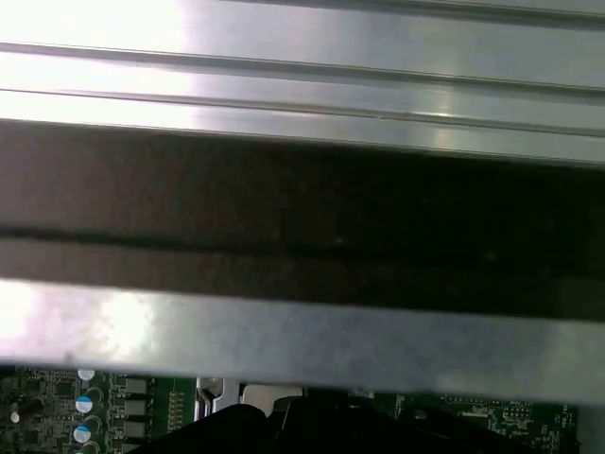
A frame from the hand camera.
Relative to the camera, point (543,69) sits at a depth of 7.8 inches.
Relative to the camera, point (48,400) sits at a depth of 7.0 inches.
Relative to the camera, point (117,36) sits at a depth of 7.3 inches.
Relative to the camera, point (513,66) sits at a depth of 7.8 inches.
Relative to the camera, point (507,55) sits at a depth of 7.8 inches.
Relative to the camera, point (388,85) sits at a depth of 7.8 inches.
